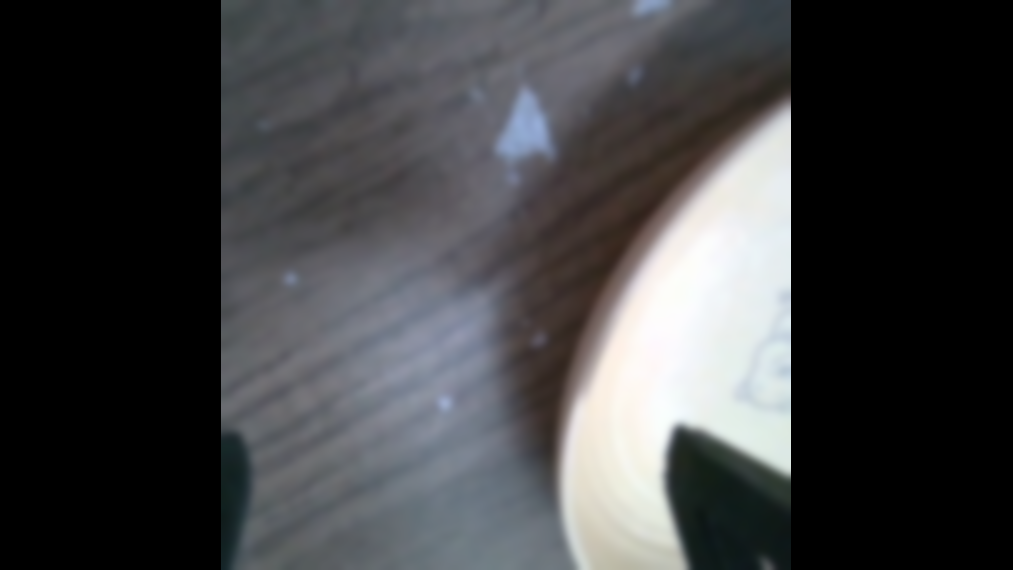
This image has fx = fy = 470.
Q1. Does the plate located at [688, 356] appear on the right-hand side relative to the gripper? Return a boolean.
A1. True

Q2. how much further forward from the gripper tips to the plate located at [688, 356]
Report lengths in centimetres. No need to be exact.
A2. 5cm ahead.

